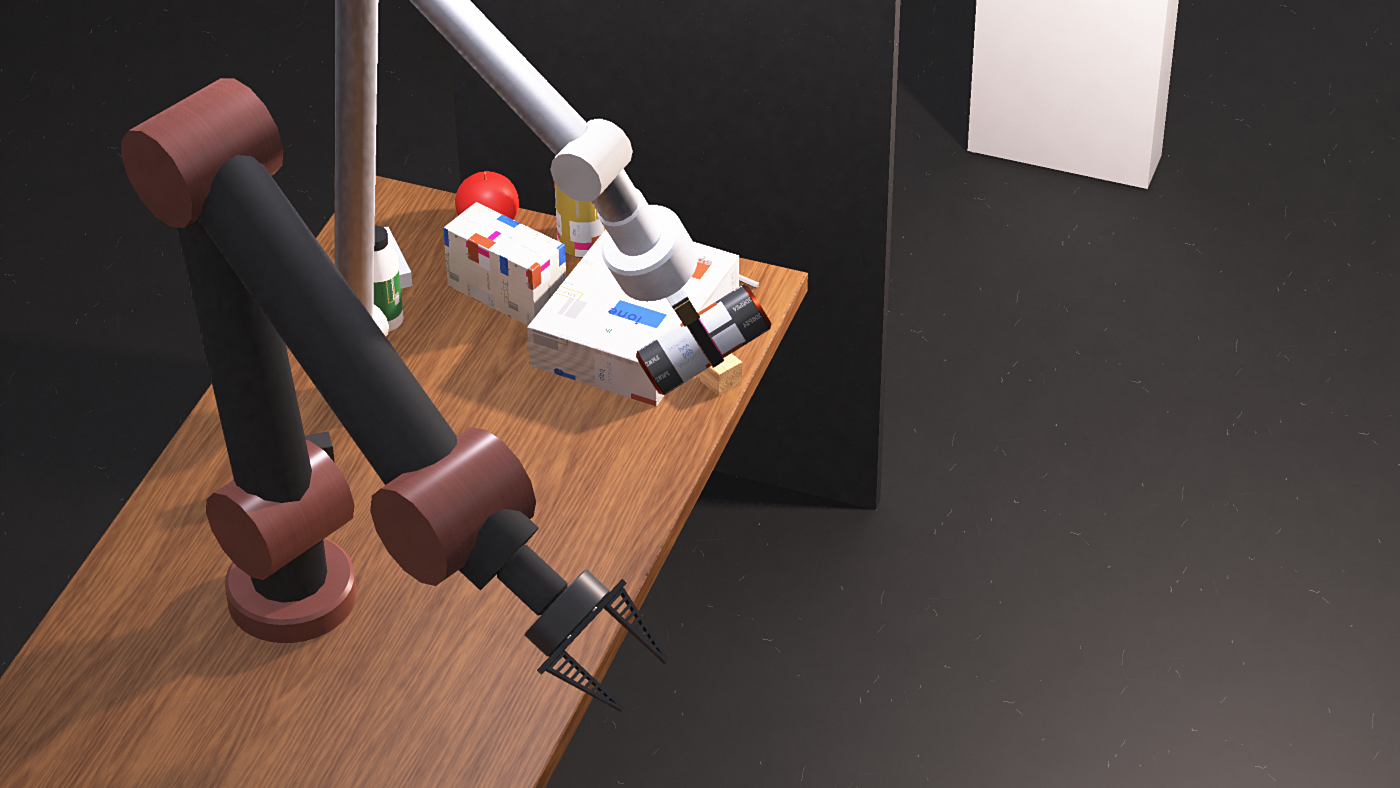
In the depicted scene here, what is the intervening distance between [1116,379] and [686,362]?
146.4 cm

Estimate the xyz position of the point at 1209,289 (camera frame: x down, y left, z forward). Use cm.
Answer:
(-15.3, -74.7, 466.7)

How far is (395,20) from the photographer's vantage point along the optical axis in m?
5.190

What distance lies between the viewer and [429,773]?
3.133 meters

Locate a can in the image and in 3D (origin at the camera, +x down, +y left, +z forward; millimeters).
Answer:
(685,353), at (-41, 15, 3187)

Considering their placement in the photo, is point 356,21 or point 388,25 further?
point 388,25

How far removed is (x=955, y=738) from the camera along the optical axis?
4019 mm

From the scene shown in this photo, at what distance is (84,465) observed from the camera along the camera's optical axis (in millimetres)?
4408

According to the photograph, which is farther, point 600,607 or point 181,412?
point 181,412

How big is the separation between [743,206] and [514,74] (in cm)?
109.3

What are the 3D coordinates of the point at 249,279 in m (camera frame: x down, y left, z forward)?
(-0.105, 0.412, 2.912)

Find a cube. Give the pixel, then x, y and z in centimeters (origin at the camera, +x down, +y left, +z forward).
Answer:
(723, 375), at (-2.0, -2.6, 352.5)

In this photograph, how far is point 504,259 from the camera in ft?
11.777

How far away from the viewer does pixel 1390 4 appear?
519.9 centimetres

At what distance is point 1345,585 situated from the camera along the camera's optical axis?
421.4 cm

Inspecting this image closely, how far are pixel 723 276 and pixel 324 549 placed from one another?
606 millimetres

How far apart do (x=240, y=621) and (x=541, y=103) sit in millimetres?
665

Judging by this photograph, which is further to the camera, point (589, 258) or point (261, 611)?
point (589, 258)

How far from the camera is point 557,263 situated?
11.839ft
